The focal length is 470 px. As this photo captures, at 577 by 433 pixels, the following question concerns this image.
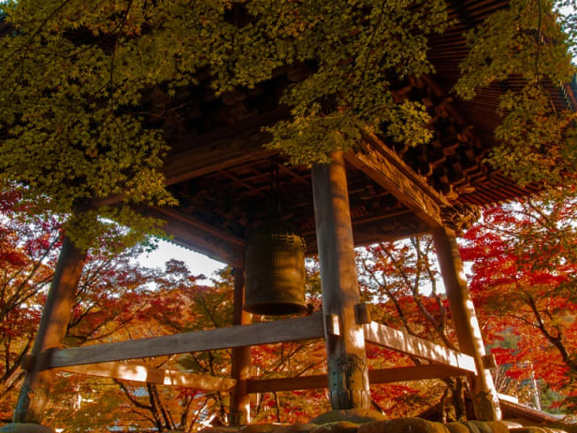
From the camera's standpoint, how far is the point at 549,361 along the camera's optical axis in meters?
10.8

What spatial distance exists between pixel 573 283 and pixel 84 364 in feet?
19.7

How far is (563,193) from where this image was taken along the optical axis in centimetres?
493

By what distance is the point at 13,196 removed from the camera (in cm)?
792

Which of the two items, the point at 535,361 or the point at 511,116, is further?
the point at 535,361

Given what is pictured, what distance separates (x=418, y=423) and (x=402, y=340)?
8.26ft

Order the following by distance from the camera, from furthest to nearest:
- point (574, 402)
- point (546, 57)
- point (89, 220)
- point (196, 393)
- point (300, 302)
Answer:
point (196, 393)
point (574, 402)
point (300, 302)
point (89, 220)
point (546, 57)

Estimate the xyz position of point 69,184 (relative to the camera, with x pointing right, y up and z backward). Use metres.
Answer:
(-2.64, 0.38, -5.62)

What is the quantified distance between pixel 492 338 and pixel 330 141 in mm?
9745

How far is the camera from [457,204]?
7.46m

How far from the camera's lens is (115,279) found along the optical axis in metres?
9.40

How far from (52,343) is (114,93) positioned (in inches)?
127

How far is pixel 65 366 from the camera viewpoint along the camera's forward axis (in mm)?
5294

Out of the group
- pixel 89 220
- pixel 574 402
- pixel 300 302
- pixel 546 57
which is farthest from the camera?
pixel 574 402

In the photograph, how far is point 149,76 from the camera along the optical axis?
3780mm

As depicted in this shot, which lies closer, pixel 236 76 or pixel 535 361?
pixel 236 76

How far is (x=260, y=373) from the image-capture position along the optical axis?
1009cm

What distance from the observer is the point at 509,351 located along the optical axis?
1242 cm

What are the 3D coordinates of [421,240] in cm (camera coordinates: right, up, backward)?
(306, -55, -1112)

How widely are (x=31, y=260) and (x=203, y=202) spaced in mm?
3873

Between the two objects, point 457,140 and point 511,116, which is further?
point 457,140

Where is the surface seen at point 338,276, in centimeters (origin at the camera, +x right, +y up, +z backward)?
(44, -53, -426)

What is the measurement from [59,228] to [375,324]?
6.65 meters
